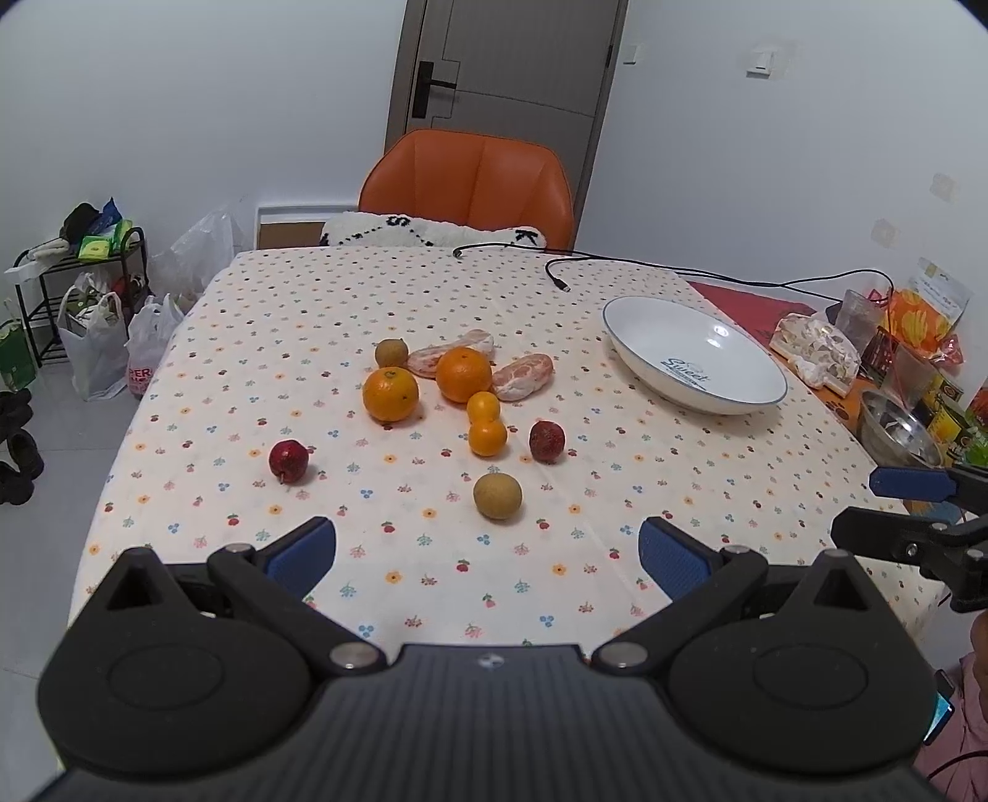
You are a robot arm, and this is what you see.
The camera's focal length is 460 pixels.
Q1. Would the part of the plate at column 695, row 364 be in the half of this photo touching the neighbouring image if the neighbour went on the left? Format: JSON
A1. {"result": "no"}

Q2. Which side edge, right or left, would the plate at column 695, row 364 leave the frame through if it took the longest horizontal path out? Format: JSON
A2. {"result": "left"}

